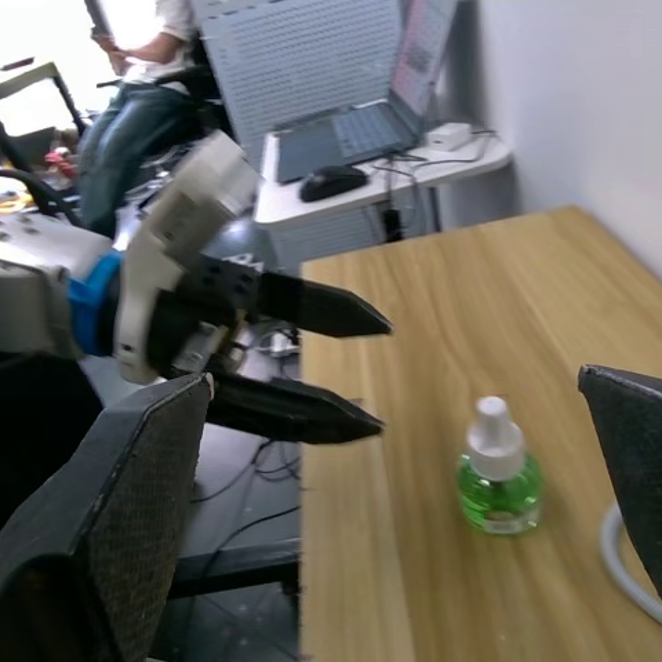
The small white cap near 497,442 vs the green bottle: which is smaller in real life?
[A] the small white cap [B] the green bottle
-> A
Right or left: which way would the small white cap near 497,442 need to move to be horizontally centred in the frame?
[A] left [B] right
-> A
